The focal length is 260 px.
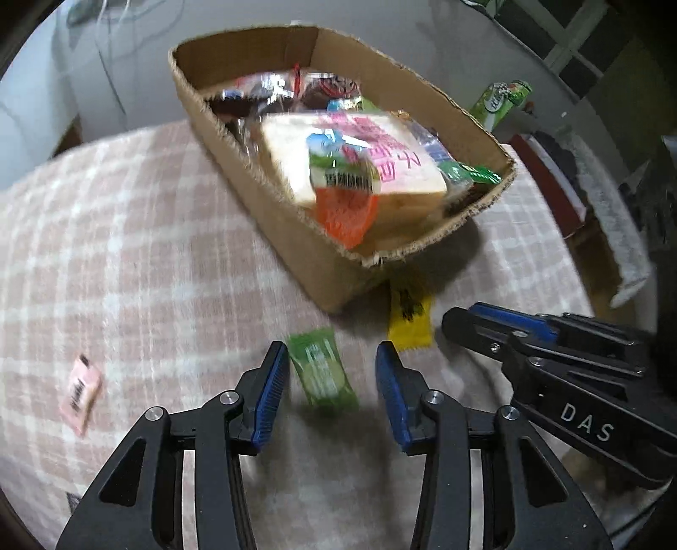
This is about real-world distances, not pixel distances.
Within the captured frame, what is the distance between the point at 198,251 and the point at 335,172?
0.301 feet

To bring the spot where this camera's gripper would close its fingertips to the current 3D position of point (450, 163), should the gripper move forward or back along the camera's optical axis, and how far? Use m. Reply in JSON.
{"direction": "forward", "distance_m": 0.022}

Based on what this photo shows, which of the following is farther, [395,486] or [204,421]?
[395,486]

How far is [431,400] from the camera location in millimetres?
75

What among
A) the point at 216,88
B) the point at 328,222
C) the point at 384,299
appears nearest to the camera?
the point at 328,222

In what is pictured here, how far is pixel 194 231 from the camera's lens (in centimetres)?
13.5

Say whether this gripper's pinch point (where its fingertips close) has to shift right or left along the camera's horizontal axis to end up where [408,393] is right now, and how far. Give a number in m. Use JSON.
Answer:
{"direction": "right", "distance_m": 0.026}

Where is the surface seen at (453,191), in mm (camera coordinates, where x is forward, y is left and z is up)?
(141, -73, 55)

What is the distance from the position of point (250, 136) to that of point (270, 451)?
17.1 cm

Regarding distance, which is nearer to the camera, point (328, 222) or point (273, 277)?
point (328, 222)

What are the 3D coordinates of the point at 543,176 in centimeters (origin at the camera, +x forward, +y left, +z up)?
(48.0, -55.3, 27.7)

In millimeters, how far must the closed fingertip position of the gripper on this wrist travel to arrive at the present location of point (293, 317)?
26

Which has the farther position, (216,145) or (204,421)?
(216,145)

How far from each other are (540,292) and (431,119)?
18.5 centimetres

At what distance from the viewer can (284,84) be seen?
15.5cm

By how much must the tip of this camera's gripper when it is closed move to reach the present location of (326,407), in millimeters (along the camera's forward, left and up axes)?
(-12, 4, -28)

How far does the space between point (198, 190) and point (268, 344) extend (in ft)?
0.35

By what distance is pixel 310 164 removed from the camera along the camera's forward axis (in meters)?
0.08

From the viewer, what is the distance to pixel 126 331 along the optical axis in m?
0.10

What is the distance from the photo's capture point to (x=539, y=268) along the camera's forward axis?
0.662 feet

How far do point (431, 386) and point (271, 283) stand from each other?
0.352 ft

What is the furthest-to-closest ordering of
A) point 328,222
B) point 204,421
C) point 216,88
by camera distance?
point 216,88 → point 328,222 → point 204,421

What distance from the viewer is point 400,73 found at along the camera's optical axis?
0.553 ft

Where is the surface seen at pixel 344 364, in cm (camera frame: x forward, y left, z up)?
(12.9, -0.5, -4.3)

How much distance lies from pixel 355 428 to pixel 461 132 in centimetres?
21.7

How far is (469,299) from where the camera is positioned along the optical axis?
0.536 feet

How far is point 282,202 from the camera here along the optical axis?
80 mm
